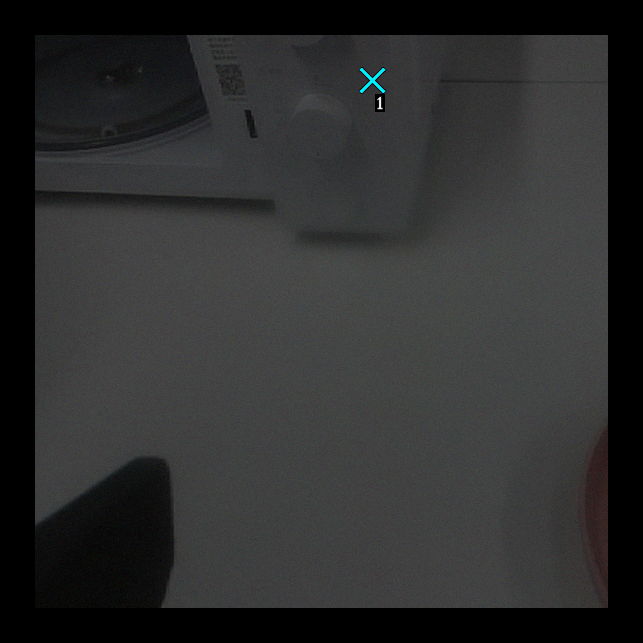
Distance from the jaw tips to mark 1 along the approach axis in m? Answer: Mark 1 is 0.372 metres ahead.
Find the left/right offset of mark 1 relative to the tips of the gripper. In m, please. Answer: 0.024 metres left, more or less.
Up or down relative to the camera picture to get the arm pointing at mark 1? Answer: Camera frame says up.
